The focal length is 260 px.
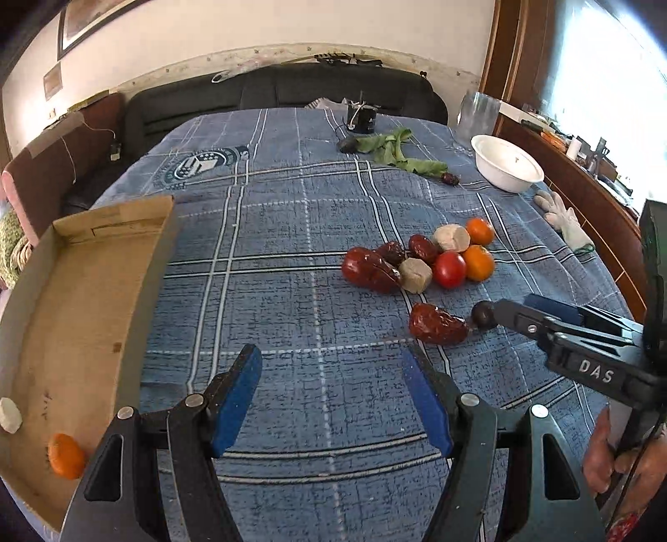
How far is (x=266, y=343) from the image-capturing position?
0.162 m

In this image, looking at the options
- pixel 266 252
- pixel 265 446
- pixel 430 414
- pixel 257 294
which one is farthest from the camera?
pixel 266 252

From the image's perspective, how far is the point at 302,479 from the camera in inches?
4.28

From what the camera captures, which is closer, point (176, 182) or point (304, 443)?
point (304, 443)

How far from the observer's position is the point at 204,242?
218 mm

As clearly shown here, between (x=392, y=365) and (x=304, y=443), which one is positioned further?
(x=392, y=365)

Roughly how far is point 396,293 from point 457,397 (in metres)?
0.128

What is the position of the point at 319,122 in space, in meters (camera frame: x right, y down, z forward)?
(-0.027, -0.332, 0.466)

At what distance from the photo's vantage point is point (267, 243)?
22.3 centimetres

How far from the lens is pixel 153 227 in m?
0.212

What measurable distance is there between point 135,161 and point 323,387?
5.260 ft

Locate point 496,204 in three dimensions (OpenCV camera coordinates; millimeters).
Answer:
(213, -99, 274)

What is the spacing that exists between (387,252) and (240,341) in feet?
0.429

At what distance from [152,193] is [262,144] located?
0.193 m

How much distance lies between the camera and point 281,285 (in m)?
0.194

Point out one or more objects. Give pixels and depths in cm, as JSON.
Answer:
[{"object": "plaid cloth", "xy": [292, 234], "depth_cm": 23.2}]

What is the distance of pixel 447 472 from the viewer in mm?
111

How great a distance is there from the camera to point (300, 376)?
14.9 centimetres
